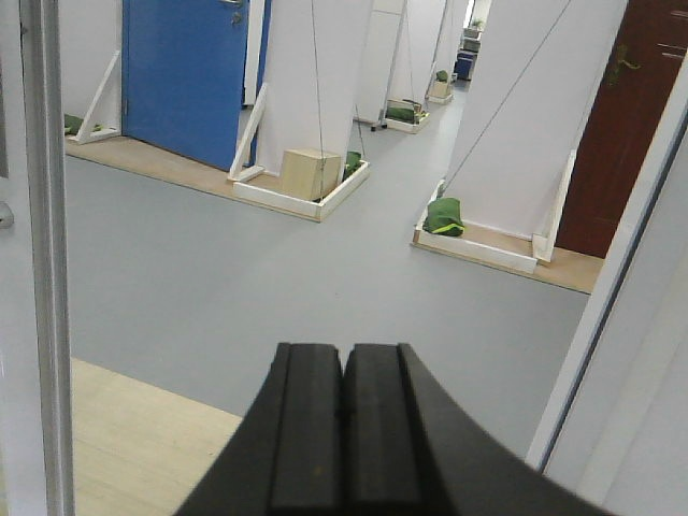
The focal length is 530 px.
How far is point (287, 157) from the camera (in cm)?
286.3
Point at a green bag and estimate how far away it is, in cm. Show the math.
Location: (443, 220)
Endpoints: (426, 217), (459, 217)
Apparent span = 459 − 426 = 33 px
Actual span ≈ 17.1 cm
Depth = focal length × actual span ÷ apparent span = 530 × 17.1 ÷ 33 = 274.6 cm
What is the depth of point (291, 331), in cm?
186.5
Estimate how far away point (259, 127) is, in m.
3.351
